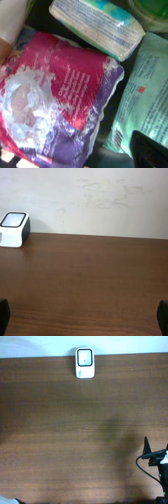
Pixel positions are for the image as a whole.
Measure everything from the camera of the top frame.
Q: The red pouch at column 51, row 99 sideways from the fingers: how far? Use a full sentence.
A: Laterally, the red pouch at column 51, row 99 lies away from the gripper tips by 1.2 centimetres left.
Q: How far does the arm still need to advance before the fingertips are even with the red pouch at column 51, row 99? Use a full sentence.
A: The along-axis distance from the fingertips to the red pouch at column 51, row 99 works out to 4.3 centimetres.
